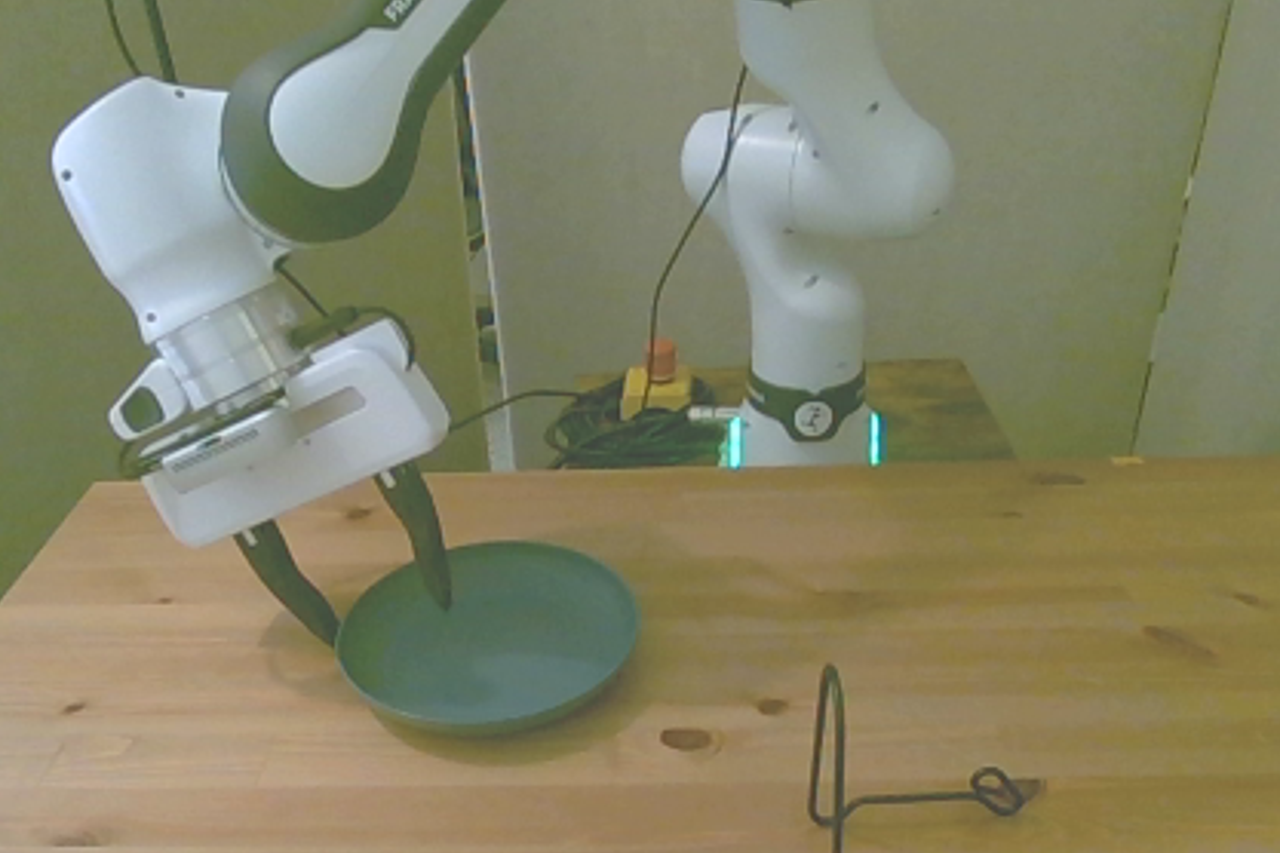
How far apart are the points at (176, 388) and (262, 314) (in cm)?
6.7
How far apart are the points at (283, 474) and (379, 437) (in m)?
0.070
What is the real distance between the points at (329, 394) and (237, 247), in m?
0.098
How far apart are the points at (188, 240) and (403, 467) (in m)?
0.176
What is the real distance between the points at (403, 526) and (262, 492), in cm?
9.0
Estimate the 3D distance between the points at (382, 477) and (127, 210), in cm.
20.3
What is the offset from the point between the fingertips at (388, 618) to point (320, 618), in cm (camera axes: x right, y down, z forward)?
-4.5, 0.0, 0.2
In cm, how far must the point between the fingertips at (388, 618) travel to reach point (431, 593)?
4.6
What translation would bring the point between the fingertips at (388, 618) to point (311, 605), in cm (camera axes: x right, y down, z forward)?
-5.0, -0.8, -0.3
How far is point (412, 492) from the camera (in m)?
0.753
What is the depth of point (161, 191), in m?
0.665
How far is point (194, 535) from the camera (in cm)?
77.2
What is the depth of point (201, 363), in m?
0.691
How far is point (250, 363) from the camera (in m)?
0.695
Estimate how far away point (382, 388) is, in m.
0.704
